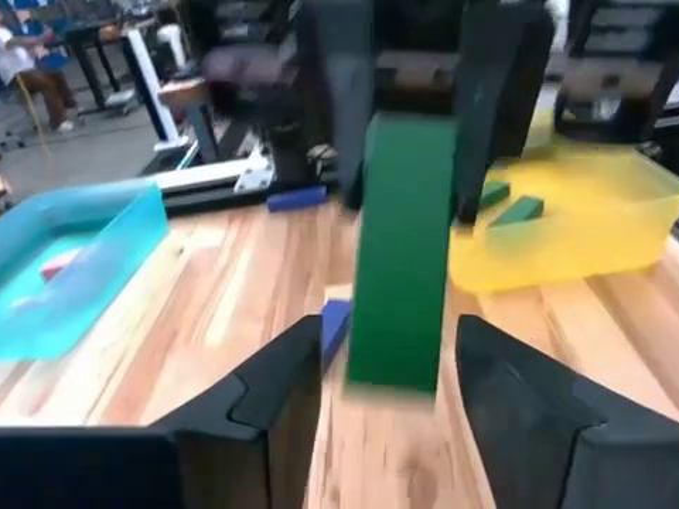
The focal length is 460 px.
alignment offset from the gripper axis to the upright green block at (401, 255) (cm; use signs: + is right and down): [+0.2, -1.7]
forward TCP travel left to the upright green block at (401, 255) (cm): 1.1
